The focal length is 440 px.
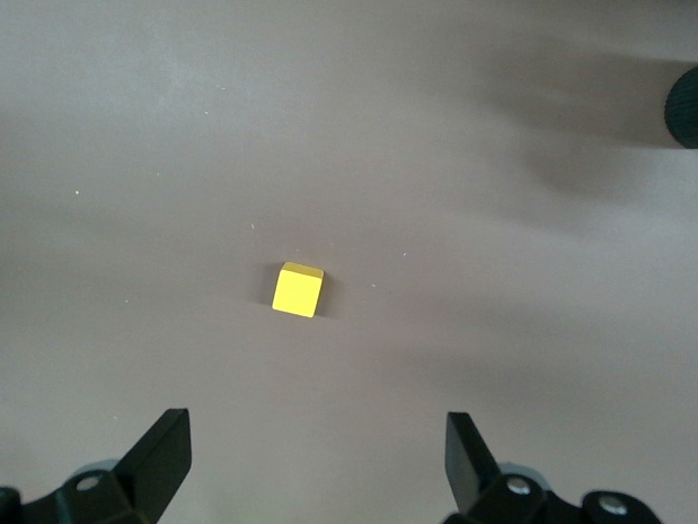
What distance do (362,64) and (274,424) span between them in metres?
0.474

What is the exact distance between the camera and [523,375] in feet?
1.884

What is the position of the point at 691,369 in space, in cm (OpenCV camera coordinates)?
(45.2, 14.2, 56.7)

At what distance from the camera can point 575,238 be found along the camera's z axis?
21.11 inches

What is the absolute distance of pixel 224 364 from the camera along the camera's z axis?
581mm

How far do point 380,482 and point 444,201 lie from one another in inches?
15.75

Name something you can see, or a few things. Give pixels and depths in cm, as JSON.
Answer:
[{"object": "block", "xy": [298, 289], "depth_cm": 50.8}]

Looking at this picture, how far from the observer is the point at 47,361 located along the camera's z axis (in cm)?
58.6

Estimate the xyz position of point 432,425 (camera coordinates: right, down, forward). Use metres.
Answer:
(0.114, 0.222, 0.592)

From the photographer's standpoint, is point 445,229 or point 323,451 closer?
point 445,229

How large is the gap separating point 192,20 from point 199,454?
559 mm

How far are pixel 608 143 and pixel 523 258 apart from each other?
0.165 m

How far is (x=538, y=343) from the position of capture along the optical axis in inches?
22.25

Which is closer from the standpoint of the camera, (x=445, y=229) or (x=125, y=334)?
(x=445, y=229)

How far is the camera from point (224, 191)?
0.535 meters

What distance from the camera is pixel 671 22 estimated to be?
0.485 meters

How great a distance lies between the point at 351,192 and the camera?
53.2 centimetres
